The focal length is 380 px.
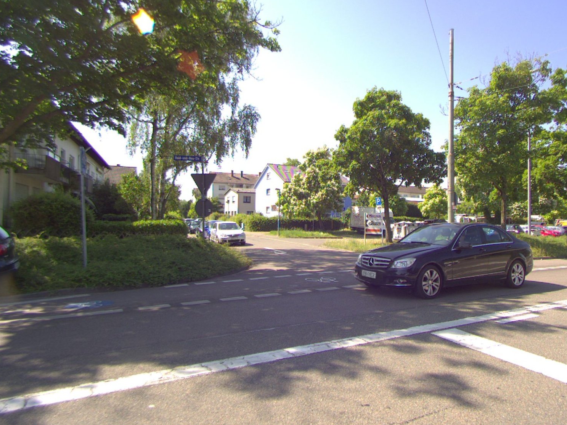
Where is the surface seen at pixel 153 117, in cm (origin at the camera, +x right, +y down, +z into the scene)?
(-585, -411, 1745)

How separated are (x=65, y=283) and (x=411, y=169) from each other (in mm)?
22315

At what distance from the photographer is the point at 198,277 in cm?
994

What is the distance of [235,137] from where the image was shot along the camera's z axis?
790 inches

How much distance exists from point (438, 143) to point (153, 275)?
15971mm

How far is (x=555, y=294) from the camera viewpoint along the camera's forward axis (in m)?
7.08

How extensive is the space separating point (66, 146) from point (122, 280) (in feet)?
70.2

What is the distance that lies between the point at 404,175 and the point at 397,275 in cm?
1931

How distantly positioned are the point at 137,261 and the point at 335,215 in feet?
139

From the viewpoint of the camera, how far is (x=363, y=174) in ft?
89.3

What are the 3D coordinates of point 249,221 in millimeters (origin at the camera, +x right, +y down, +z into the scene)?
(-4346, 1149, 49057)

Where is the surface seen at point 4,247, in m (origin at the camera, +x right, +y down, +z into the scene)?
(-5.45, 0.65, 7.79)

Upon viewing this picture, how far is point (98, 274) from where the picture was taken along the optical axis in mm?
8611

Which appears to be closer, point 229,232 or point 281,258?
point 281,258

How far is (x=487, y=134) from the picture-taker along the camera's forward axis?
737 inches

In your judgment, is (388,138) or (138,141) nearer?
(138,141)

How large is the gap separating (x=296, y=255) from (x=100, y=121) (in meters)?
8.43

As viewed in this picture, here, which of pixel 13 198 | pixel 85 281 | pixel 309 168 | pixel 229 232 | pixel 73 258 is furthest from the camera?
pixel 309 168

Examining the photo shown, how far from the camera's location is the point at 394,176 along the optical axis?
83.7 ft

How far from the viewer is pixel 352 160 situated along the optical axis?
22712 mm

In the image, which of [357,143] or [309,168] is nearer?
[357,143]

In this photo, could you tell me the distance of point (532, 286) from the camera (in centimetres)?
794

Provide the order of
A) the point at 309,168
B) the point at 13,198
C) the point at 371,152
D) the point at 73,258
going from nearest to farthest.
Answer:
1. the point at 73,258
2. the point at 13,198
3. the point at 371,152
4. the point at 309,168
